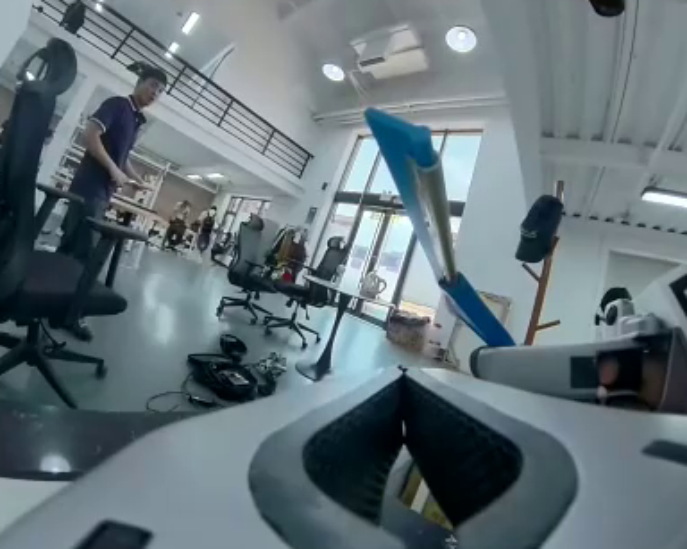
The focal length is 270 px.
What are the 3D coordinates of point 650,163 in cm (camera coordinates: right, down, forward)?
(249.5, -84.1, 122.3)

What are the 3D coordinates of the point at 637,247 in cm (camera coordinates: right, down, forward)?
(407.5, -21.9, 243.0)

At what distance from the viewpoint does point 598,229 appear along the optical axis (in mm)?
2841

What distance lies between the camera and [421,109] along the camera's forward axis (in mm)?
4950

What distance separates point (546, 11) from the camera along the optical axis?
32.98 inches

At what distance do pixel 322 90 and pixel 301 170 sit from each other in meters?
2.340

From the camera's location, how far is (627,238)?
2.541 meters

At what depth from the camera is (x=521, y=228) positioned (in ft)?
2.863

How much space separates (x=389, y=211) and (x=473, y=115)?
8.979 feet

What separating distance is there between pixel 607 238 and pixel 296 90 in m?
7.625

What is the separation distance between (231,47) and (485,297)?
24.441 feet

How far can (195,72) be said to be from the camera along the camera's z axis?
4.567 meters

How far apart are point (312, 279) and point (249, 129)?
16.408 feet

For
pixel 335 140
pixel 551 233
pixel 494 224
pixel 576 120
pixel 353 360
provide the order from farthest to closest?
pixel 335 140 → pixel 494 224 → pixel 353 360 → pixel 576 120 → pixel 551 233

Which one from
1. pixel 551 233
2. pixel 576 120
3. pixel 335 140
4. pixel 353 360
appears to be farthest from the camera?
pixel 335 140

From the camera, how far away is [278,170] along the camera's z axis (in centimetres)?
632.3

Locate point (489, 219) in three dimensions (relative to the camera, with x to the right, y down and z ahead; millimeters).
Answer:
(2403, -889, 3983)

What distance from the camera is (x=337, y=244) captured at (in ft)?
9.947

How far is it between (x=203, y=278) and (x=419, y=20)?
615.8cm

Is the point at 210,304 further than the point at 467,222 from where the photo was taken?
No

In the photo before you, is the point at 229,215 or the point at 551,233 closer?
the point at 551,233

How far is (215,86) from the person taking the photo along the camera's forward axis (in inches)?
195.12

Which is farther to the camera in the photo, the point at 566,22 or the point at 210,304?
the point at 210,304
